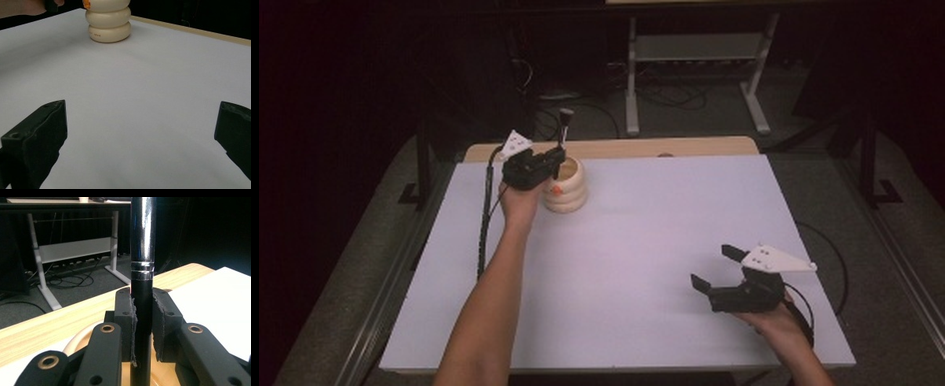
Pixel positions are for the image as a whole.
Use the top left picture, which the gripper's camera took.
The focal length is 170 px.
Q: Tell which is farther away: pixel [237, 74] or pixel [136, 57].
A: Pixel [136, 57]
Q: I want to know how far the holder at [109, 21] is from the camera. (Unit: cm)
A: 35.3 centimetres
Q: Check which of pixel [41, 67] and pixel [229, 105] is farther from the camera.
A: Pixel [41, 67]
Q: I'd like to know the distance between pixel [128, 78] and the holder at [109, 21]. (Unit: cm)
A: 15.1 centimetres
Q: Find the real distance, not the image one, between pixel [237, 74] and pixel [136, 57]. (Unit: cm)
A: 17.2 centimetres
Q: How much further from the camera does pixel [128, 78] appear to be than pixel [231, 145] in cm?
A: 19.4 centimetres
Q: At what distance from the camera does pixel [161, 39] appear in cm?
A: 38.9 centimetres
